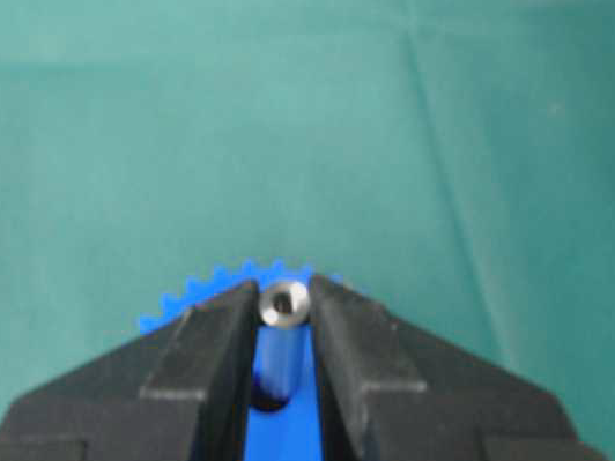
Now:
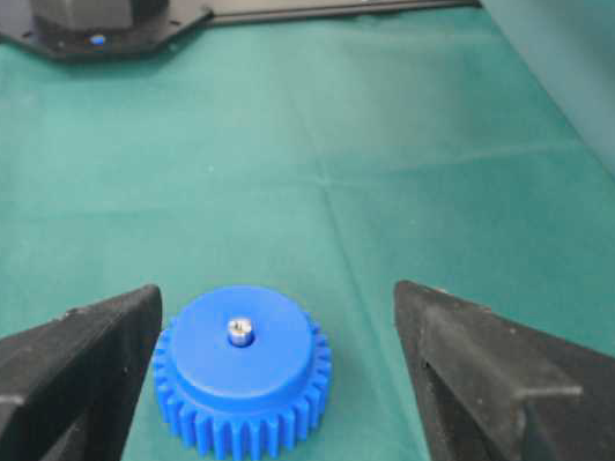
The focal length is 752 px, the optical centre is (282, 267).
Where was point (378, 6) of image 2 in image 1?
out of view
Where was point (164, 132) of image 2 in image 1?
out of view
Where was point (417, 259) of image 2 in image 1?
[564, 185]
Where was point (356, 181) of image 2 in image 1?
[463, 24]
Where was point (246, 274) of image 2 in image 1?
[276, 204]
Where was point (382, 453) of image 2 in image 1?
out of view
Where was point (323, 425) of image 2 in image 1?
out of view
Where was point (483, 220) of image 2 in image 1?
out of view
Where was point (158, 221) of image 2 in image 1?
[127, 89]
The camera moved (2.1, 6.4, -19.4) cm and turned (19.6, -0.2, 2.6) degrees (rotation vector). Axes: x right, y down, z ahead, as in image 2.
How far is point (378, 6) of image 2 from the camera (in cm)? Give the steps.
Match in image 1: out of view, so can't triangulate
Estimated depth ≈ 68.0 cm
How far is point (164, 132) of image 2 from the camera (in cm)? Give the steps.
Match in image 1: out of view, so can't triangulate
Estimated depth ≈ 54.9 cm
